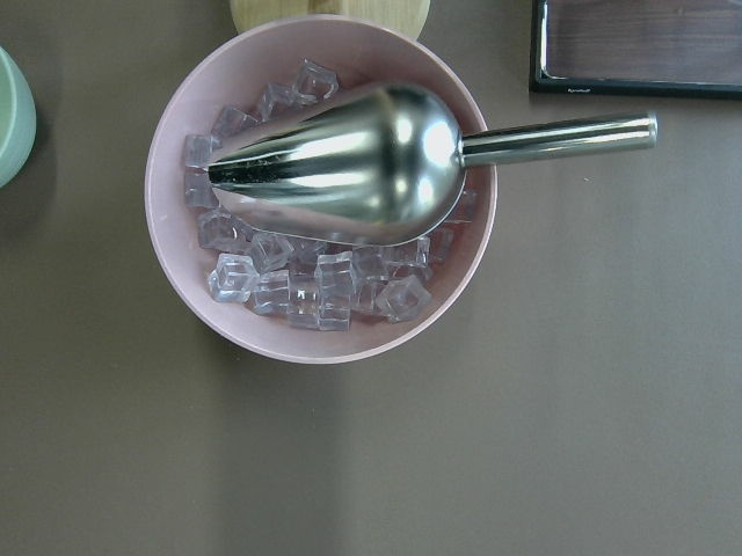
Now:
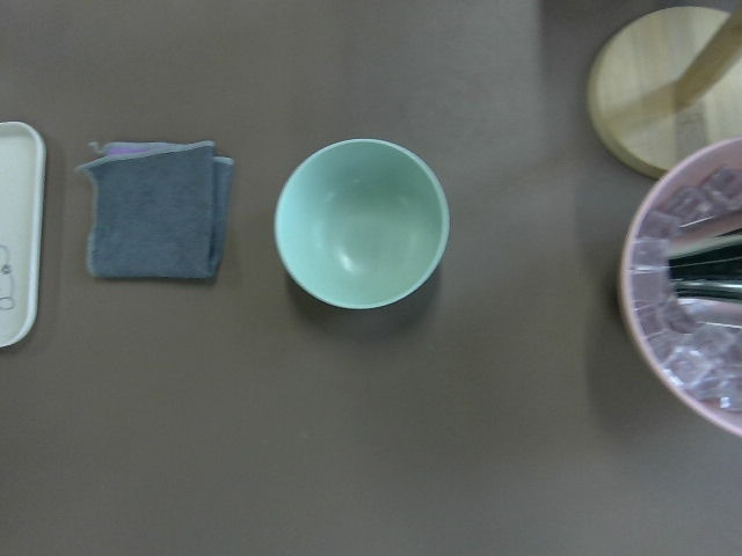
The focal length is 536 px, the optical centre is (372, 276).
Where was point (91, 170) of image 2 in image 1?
out of view
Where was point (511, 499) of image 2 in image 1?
[115, 419]
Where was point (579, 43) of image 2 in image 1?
out of view
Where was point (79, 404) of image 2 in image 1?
out of view
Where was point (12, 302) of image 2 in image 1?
out of view
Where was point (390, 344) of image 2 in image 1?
out of view
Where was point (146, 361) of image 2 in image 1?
out of view
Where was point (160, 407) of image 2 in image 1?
out of view
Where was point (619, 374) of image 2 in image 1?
hidden
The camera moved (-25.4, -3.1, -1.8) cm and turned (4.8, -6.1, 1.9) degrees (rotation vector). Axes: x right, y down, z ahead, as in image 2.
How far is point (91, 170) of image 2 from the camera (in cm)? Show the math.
Same point in image 1: out of view, so can't triangulate
Depth ~ 50.8 cm
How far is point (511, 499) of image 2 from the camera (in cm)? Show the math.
Same point in image 1: (115, 419)
Lens distortion: small
With the camera's turn undone = (115, 419) rotated by (-4.8, 6.1, -1.9) degrees = (182, 468)
Shift in x = 182 - 511 = -329 px
Pixels from centre = 182 - 372 = -190 px
Depth = (focal length * move right - pixels from centre * move ahead) / shift = (536 * (-25.4) - (-190) * (-1.8)) / (-329) = (-13614.4 - 342) / (-329) = -13956.4 / (-329) = 42.4 cm
